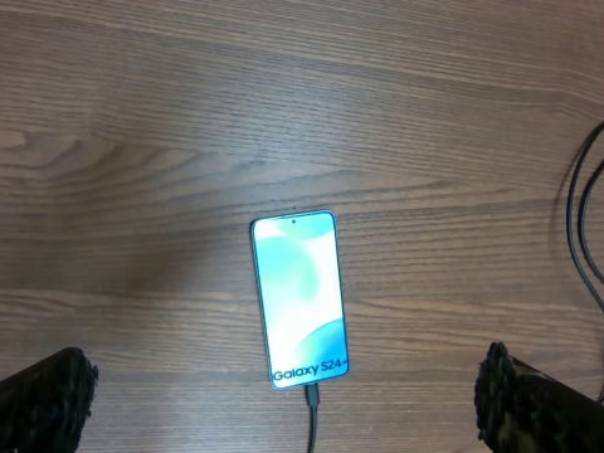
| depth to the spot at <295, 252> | 14.3 in |
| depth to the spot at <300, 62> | 13.9 in |
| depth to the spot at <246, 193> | 13.9 in |
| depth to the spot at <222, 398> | 14.7 in |
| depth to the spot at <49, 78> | 12.1 in |
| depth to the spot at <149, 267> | 13.5 in |
